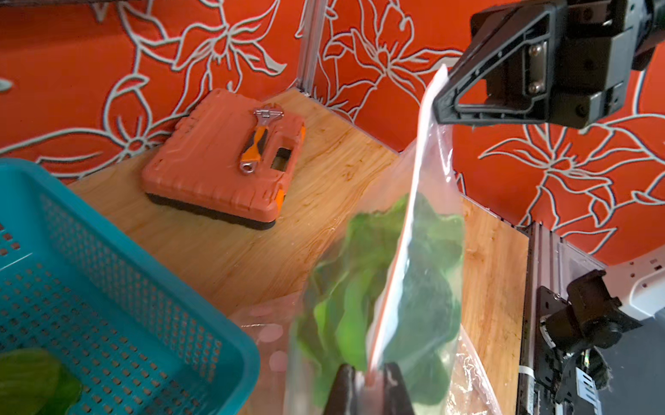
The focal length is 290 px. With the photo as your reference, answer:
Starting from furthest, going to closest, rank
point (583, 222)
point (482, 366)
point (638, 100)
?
point (583, 222) → point (638, 100) → point (482, 366)

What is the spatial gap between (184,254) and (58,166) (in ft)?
0.714

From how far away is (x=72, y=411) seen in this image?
0.304 m

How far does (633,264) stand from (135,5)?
0.766m

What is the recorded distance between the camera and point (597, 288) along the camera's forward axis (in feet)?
1.268

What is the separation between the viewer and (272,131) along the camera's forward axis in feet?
1.846

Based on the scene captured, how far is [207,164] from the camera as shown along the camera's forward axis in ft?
1.560

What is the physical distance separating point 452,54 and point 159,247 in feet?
2.135

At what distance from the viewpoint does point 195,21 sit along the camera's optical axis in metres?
0.519

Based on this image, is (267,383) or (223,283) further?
(223,283)

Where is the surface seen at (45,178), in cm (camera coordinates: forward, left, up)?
(34.0, 29.4, 2.7)

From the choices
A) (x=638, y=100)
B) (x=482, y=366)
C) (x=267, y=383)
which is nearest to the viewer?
(x=267, y=383)

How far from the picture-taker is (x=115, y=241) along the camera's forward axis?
0.314 m

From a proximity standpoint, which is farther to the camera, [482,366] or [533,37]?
[482,366]

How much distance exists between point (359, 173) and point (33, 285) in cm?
50.7

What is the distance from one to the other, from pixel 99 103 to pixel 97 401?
37.0 cm

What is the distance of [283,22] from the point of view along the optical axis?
26.98 inches

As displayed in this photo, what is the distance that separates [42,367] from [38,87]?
31.4 cm

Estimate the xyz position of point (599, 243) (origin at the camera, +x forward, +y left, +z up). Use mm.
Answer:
(622, -649, -82)

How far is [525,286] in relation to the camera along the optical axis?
54.1 cm

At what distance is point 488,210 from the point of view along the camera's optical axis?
74.1 centimetres

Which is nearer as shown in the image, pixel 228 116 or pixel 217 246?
pixel 217 246

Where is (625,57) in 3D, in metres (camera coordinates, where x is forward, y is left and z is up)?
(0.157, -0.179, 0.086)
